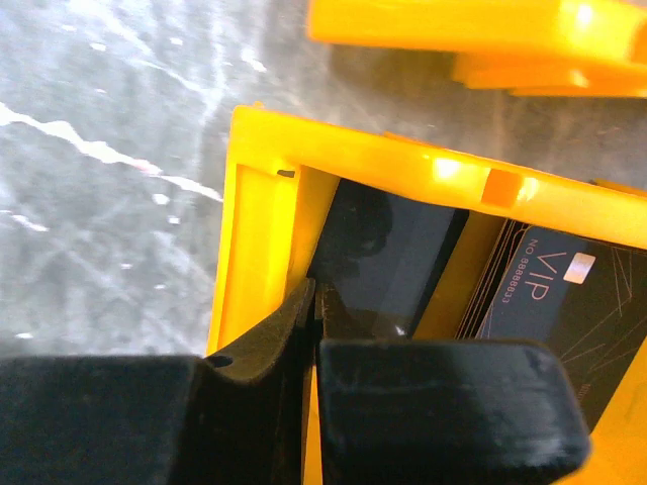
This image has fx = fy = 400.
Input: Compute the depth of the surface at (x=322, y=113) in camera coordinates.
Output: roughly 0.141 m
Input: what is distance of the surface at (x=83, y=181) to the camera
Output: roughly 0.140 m
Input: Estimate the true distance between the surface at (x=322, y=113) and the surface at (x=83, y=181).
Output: roughly 0.089 m
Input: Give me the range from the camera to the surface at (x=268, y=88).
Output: roughly 0.136 m
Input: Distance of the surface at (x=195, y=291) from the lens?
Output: roughly 0.159 m
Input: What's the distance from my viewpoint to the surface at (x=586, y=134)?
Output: roughly 0.154 m
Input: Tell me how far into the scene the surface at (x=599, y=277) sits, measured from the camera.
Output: roughly 0.155 m
